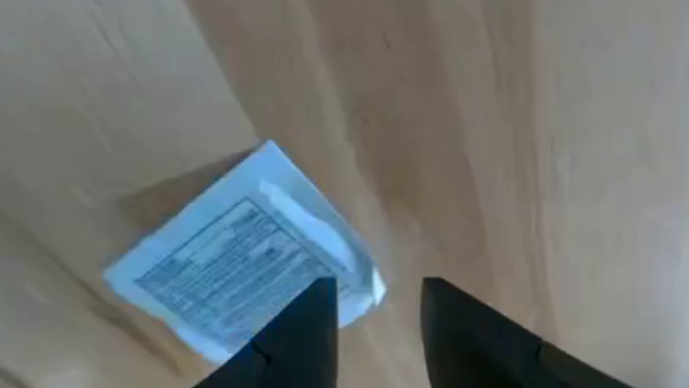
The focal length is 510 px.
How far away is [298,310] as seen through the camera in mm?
86

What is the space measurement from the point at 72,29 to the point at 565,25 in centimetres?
8.3

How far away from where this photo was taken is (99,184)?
0.320 feet

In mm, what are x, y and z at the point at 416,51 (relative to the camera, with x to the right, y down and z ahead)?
(13, -25, 90)

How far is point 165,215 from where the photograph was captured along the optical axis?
0.10 m

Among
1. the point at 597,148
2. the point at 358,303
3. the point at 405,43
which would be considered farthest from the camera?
the point at 358,303

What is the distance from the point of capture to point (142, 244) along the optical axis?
0.11 m

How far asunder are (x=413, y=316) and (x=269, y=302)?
0.133 feet

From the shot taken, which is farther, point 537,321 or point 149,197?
point 537,321

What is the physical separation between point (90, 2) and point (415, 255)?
8.5 cm

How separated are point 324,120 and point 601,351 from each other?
12.9 cm

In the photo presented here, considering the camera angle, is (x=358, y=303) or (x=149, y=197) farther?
(x=358, y=303)

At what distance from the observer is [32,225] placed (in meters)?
0.10

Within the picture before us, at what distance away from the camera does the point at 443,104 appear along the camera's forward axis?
0.320 feet

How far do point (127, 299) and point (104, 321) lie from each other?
1.1cm

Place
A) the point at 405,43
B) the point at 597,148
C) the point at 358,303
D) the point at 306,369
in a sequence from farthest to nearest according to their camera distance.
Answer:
the point at 358,303
the point at 597,148
the point at 405,43
the point at 306,369

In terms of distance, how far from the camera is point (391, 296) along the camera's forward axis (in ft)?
0.43

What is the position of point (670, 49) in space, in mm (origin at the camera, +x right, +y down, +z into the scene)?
(62, -27, 97)

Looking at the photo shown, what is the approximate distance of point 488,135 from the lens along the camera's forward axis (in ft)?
0.34

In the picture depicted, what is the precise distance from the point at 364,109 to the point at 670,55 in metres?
0.06

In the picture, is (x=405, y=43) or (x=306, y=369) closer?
(x=306, y=369)

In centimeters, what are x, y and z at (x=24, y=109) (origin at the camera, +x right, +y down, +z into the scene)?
(-5.5, -1.5, 8.6)

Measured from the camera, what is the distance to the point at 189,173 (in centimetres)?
9.9
